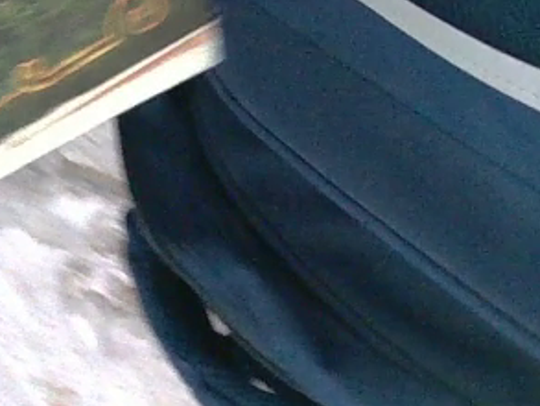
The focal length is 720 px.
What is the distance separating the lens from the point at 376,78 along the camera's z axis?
0.203m

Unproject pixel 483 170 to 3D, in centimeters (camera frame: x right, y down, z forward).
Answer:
(5.3, -0.8, 18.1)

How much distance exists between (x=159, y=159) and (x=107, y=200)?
4.72 inches

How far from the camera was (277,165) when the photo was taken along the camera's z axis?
229 mm

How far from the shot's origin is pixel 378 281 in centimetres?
20.4

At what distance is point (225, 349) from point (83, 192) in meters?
0.160

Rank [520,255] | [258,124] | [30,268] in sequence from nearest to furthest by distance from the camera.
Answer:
[520,255], [258,124], [30,268]

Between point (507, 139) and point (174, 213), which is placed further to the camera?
point (174, 213)

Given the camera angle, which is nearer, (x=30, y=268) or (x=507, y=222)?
(x=507, y=222)

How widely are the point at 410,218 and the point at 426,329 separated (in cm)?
3.0

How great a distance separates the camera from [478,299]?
7.19 inches

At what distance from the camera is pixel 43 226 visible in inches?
15.17

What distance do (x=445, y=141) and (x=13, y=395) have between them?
0.956ft

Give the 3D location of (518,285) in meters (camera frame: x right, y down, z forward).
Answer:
(0.060, 0.020, 0.176)

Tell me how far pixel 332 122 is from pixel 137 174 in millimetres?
74

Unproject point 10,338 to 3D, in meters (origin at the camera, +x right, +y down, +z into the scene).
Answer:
(-0.143, 0.075, 0.390)

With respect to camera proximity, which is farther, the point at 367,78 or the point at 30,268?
the point at 30,268

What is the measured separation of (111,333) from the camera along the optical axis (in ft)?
1.126

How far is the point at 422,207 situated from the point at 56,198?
0.246m

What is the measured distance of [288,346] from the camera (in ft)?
0.669

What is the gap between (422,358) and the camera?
19.3cm

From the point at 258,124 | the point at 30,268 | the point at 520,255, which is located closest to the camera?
the point at 520,255

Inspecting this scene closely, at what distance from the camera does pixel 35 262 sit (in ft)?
1.265
